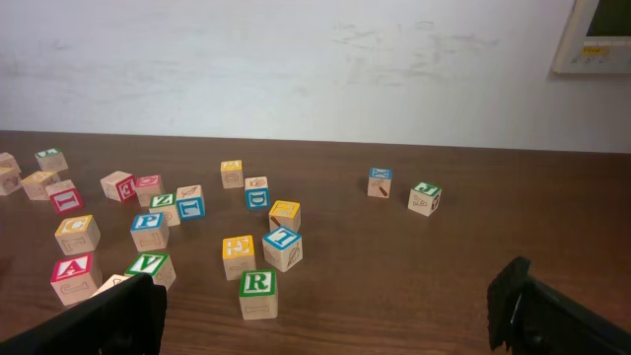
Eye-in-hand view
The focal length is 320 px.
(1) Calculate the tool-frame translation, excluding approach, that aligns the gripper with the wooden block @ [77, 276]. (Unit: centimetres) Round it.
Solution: You'd move 22 centimetres left and 13 centimetres down.
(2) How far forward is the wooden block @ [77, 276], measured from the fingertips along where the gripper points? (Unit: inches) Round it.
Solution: About 6 inches along the axis.
